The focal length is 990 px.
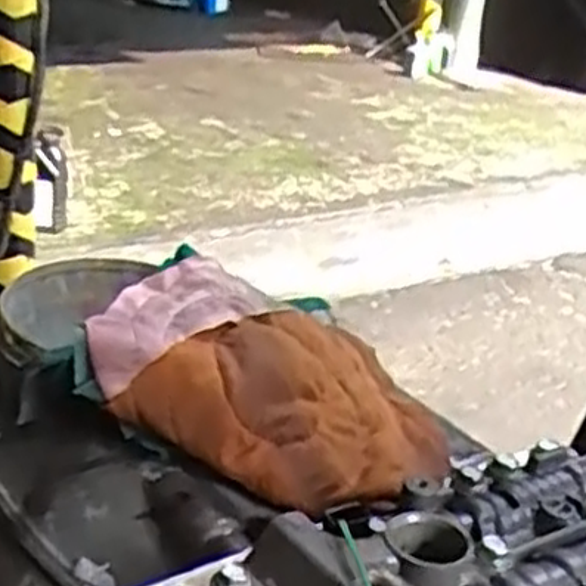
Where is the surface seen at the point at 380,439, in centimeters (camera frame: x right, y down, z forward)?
(4.1, 6.9, 46.8)

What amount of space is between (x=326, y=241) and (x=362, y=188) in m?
0.299

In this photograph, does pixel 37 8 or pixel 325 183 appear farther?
pixel 325 183

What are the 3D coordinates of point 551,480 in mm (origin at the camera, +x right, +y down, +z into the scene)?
(107, 78, 413)

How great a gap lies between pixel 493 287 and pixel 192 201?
2.839 feet

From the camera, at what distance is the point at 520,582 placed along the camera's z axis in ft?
1.146

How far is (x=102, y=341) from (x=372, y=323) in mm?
1749

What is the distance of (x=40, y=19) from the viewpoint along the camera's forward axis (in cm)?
131.7

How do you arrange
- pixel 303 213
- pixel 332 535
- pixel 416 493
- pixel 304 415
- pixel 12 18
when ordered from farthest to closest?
pixel 303 213 > pixel 12 18 > pixel 304 415 > pixel 416 493 > pixel 332 535

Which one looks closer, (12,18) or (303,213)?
(12,18)

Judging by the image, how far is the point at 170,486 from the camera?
428mm

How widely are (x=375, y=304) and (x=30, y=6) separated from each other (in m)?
1.130

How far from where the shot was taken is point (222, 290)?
0.475 meters

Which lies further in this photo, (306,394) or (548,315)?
(548,315)

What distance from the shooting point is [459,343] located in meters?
2.087

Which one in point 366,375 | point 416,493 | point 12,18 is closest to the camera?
point 416,493

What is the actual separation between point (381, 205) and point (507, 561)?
255.0 centimetres

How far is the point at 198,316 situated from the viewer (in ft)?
1.465

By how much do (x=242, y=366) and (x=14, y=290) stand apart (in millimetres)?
1000

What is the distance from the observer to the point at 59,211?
8.221 ft

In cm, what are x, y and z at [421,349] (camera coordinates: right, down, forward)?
(26.2, 11.5, 202.9)

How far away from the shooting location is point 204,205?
2.702m

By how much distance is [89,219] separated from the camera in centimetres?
248.3
